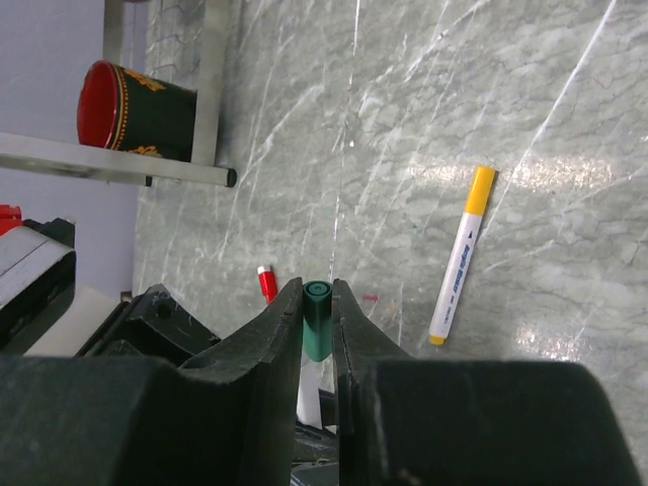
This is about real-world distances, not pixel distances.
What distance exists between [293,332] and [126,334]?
117 mm

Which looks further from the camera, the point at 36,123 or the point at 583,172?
the point at 36,123

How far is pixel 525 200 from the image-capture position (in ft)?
0.784

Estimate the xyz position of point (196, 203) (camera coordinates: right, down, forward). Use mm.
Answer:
(-184, -52, 540)

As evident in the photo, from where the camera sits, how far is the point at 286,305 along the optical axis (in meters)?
0.114

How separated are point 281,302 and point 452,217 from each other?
18.7 centimetres

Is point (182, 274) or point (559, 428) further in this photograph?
point (182, 274)

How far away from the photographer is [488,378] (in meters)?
0.034

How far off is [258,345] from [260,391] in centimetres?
2.2

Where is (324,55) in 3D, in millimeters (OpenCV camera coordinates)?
(-7, -171, 365)

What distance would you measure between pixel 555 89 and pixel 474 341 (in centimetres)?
16.1

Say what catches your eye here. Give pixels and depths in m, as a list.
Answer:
- yellow-orange cap (480, 190): 0.250 m
- small red cap (266, 284): 0.408 m

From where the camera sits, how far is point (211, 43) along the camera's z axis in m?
0.458

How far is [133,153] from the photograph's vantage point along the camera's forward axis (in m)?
0.395

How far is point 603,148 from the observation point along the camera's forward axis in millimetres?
211

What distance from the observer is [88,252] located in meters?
0.695

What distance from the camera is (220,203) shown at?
1.630 feet

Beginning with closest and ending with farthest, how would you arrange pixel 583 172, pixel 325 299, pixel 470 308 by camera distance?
pixel 325 299, pixel 583 172, pixel 470 308
